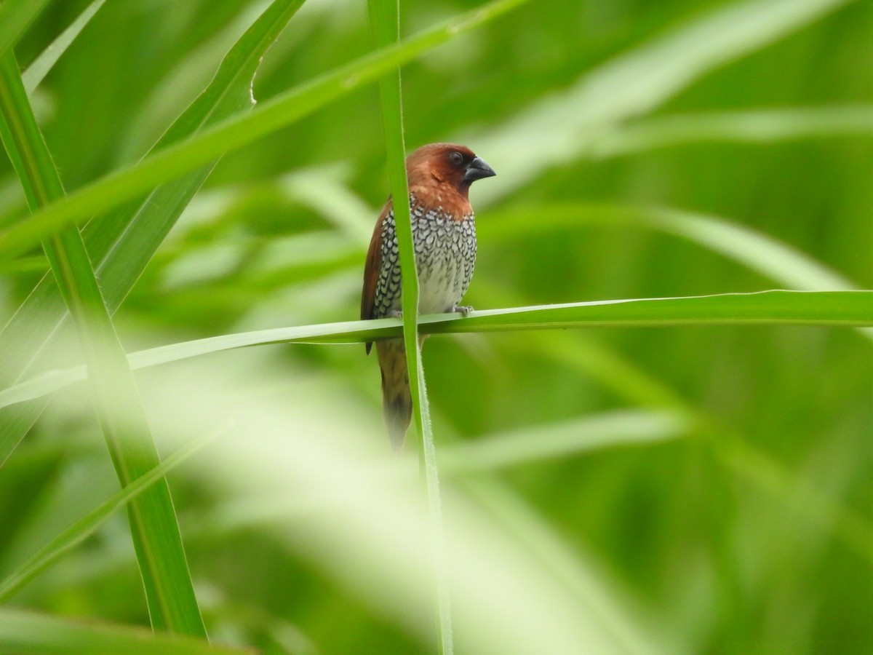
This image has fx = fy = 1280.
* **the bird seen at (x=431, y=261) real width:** 1.4 inches
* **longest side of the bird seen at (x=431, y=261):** 4.3 inches
